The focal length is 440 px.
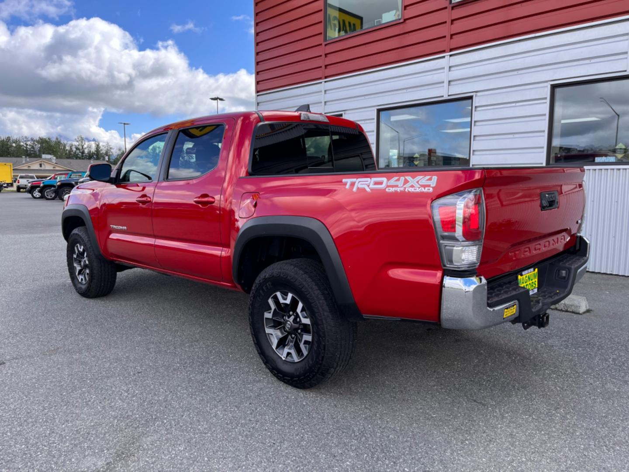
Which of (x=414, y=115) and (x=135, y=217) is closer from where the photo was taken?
(x=135, y=217)

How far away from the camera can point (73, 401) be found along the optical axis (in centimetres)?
276

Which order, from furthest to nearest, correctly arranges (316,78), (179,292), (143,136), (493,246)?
(316,78) > (179,292) > (143,136) > (493,246)

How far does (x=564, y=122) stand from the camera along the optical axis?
6.02m

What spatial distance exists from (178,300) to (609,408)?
160 inches

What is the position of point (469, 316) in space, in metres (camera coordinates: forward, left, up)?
(2.23, -0.78, -0.41)

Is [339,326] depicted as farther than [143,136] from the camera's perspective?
No

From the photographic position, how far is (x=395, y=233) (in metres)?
2.38

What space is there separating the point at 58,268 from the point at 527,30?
7.62 meters

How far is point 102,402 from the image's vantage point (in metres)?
2.74

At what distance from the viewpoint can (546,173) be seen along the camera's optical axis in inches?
105

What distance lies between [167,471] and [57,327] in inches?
103

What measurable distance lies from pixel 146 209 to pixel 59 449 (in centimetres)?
226

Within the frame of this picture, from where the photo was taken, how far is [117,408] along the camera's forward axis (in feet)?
8.79

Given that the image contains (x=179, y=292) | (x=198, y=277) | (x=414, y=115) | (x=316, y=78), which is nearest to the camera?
(x=198, y=277)

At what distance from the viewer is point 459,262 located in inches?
87.8

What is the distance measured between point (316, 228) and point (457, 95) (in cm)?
514

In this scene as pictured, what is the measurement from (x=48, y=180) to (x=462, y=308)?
29188 millimetres

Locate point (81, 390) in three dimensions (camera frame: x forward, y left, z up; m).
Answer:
(2.89, 1.52, -1.01)

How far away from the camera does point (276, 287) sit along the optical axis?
2.96 metres

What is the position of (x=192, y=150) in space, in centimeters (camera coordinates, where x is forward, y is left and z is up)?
(381, 105, 73)

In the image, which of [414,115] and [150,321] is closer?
[150,321]

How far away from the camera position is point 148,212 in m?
4.08
